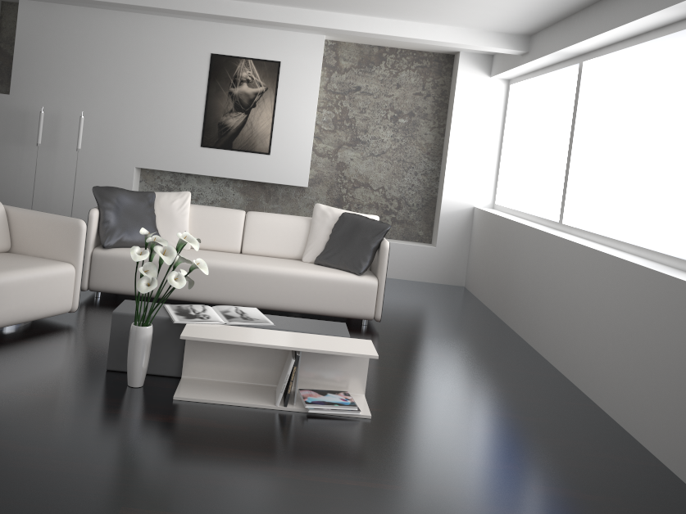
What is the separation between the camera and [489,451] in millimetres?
3460

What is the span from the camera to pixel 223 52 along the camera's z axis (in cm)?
743

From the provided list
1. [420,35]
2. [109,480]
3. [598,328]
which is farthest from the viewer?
[420,35]

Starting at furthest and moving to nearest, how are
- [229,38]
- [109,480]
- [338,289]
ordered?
[229,38]
[338,289]
[109,480]

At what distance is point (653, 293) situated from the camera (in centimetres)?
379

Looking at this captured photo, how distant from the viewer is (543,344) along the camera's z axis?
533cm

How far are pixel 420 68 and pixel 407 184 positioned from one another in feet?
4.24

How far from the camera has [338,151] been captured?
7.91 m

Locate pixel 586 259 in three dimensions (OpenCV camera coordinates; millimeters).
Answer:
(1545, 12, 4682)

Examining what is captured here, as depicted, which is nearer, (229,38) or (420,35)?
(420,35)

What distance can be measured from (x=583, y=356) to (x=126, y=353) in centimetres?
274

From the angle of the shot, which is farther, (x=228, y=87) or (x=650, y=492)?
(x=228, y=87)

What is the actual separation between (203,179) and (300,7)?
2.52 m

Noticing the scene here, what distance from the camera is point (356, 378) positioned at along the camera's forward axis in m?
3.92

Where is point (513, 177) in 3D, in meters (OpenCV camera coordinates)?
(1.83, -0.86, 7.76)

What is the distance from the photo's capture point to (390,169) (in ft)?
26.1

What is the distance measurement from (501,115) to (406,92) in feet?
3.43

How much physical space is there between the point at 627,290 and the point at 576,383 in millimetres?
865

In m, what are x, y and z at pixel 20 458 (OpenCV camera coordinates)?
(-1.21, 0.75, 2.77)

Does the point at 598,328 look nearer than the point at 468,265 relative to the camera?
Yes

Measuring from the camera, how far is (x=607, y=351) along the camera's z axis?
428cm

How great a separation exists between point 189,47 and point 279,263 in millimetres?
3148

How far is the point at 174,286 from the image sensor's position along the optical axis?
11.0 feet
